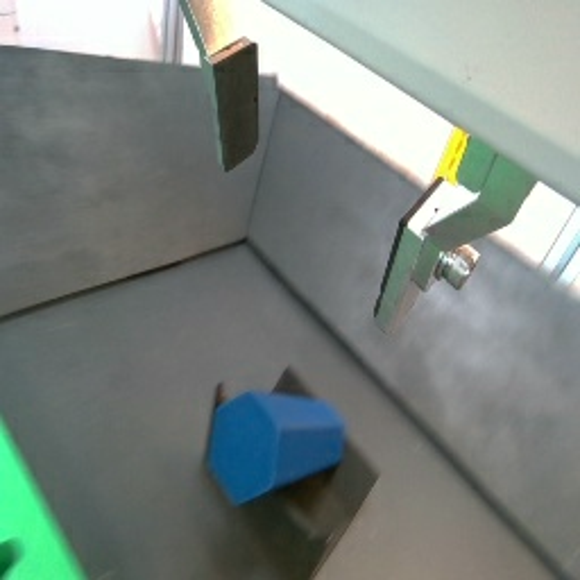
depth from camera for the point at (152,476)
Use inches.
about 11.9 inches

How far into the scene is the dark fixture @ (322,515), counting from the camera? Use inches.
about 12.4 inches

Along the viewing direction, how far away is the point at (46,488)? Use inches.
about 10.8 inches

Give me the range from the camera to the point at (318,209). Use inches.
about 21.3 inches

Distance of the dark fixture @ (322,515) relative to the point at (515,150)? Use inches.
about 12.0 inches

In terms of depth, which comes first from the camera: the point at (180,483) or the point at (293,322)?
the point at (180,483)

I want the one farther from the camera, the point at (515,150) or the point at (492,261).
the point at (492,261)

